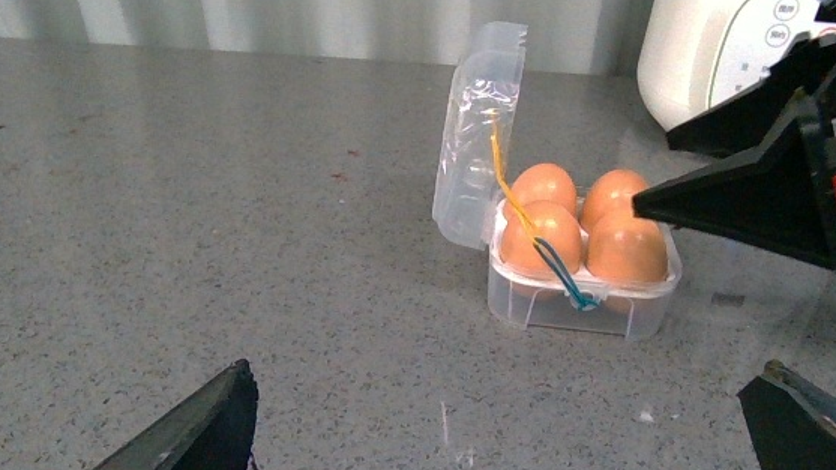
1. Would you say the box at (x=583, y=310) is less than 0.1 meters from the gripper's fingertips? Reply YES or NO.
NO
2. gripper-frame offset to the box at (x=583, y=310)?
right by 0.061 meters; down by 0.107 meters; forward by 0.174 meters
